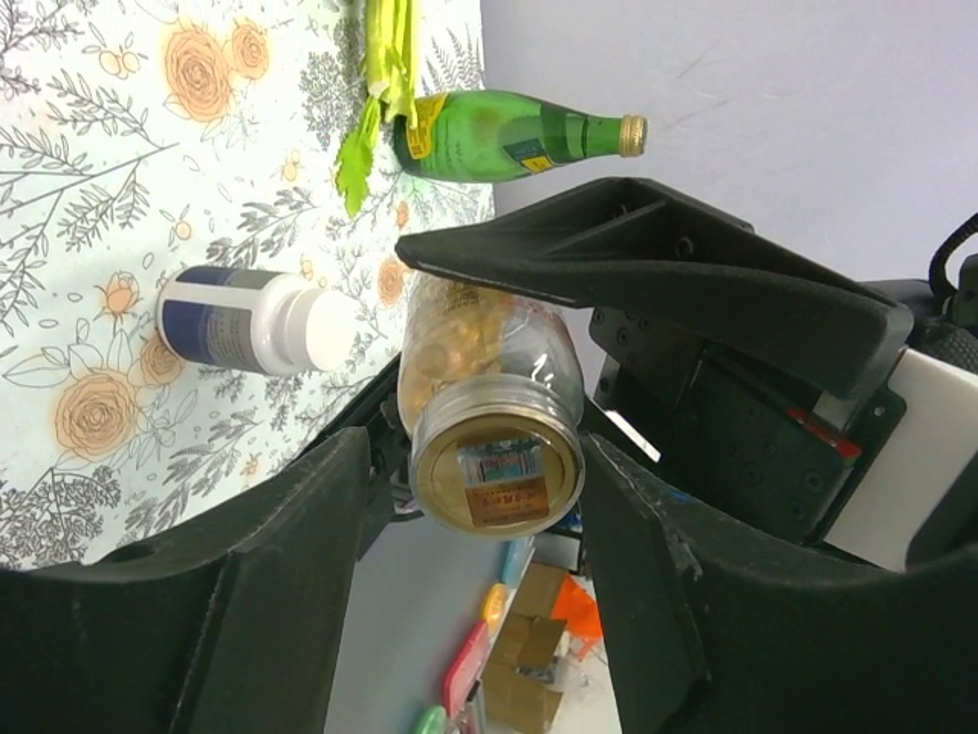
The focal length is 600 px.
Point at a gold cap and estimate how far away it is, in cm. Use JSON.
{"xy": [633, 123], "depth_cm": 41.4}
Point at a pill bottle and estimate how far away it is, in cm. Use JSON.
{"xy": [266, 321], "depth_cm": 26.7}
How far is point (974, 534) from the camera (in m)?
0.13
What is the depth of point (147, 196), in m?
0.28
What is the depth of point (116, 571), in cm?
6.2
